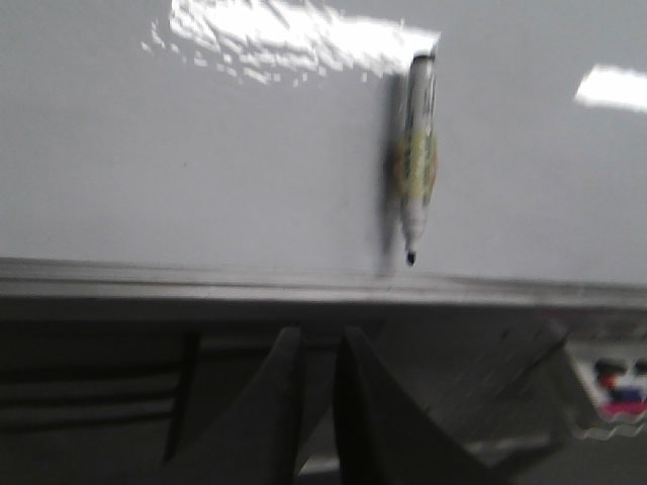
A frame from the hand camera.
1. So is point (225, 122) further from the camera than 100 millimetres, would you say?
yes
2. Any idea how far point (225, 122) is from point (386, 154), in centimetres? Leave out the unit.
10.0
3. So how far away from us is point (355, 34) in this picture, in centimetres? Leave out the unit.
30.2
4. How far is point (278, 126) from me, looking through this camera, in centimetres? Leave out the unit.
28.3
